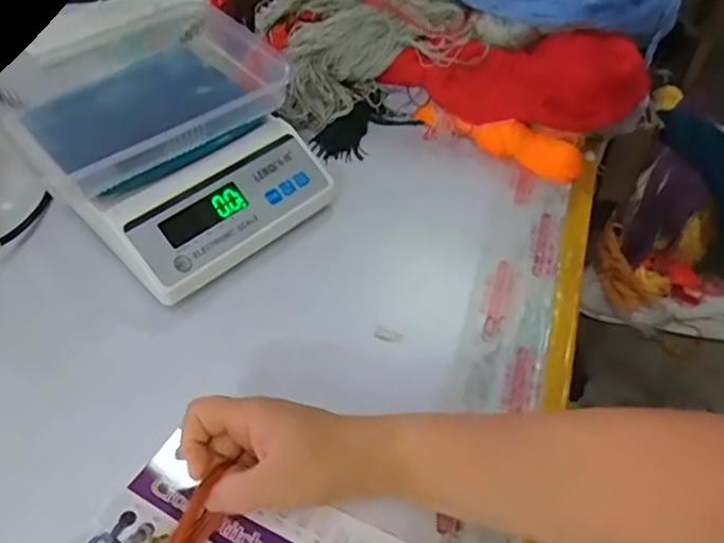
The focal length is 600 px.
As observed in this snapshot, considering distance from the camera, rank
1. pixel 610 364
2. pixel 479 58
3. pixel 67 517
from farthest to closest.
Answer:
pixel 610 364
pixel 479 58
pixel 67 517

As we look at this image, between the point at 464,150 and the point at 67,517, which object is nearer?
the point at 67,517

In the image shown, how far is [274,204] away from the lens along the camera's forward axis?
52.9 centimetres

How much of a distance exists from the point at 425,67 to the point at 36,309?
438mm

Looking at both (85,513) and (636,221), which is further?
(636,221)

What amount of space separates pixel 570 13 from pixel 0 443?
0.628 m

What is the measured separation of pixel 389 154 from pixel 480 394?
27.2 cm

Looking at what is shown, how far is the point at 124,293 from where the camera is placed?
0.514 m

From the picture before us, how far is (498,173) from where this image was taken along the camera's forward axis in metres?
0.602

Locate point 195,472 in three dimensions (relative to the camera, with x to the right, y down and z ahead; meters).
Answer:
(-0.100, 0.120, 0.362)

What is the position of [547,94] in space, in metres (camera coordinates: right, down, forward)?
(0.185, -0.177, 0.603)

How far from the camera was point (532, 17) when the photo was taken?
0.566 meters

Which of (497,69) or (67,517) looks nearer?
(67,517)

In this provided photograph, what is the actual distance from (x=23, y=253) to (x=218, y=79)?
0.233m

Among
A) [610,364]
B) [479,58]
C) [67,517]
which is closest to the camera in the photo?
[67,517]

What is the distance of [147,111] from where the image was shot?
53.5 cm

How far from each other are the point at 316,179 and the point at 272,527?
294mm

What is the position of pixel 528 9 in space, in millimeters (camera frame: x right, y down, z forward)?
(157, -247, 568)

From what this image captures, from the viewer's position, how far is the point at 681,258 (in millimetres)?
1257

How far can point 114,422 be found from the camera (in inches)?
20.29

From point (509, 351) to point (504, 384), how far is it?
29mm

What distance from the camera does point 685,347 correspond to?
1.194 m

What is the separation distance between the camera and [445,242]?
538 millimetres
